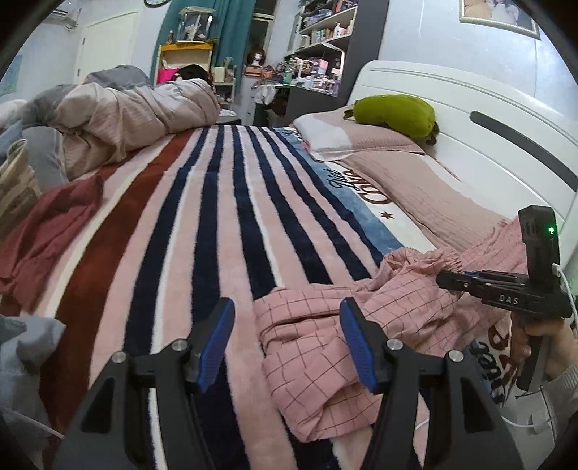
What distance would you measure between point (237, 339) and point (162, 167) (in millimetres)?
498

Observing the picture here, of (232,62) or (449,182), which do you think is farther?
(232,62)

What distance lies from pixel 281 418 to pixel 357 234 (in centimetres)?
32.3

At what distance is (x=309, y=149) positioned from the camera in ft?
2.554

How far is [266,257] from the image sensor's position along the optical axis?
29.7 centimetres

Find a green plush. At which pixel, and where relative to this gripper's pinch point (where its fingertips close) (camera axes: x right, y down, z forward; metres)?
[394,114], offset (0.422, -0.545, 0.560)

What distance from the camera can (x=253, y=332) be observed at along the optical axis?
202 mm

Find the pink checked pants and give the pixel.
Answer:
(311, 340)

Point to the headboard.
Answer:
[470,137]

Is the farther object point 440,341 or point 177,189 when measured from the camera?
point 177,189

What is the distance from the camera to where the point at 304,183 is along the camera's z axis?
0.541 meters

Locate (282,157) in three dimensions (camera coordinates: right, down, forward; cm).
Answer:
(-1.5, -28.4, 69.1)

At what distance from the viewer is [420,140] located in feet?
2.468

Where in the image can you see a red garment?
(47,231)

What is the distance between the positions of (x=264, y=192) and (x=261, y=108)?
7.008 ft

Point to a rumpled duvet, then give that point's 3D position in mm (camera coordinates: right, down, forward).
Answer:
[137, 119], at (-451, -375, 477)

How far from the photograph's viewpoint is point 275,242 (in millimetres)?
326

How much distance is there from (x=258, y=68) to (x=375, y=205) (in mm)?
2708

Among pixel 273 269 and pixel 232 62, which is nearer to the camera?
pixel 273 269

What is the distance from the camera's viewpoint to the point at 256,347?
0.623 feet

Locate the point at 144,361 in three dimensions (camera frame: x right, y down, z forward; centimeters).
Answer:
(-5.6, 4.6, 6.4)

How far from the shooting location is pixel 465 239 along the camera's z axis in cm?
35.4
